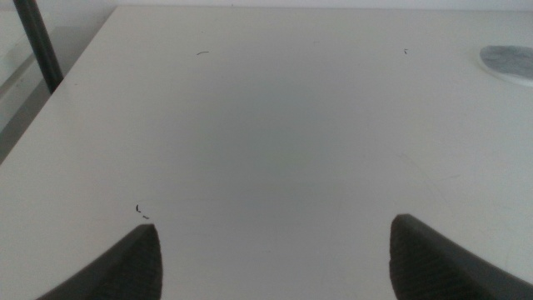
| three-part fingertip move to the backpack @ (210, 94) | not in the image |
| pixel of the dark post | (37, 46) |
